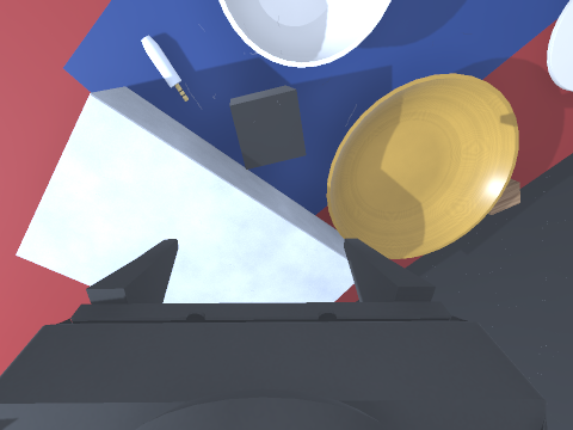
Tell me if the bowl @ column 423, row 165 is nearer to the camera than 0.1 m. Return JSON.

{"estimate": false}

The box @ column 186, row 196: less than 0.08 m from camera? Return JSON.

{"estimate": false}

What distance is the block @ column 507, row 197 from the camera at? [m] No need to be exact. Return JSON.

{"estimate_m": 0.30}

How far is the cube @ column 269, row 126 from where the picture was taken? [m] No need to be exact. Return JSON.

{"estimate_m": 0.20}

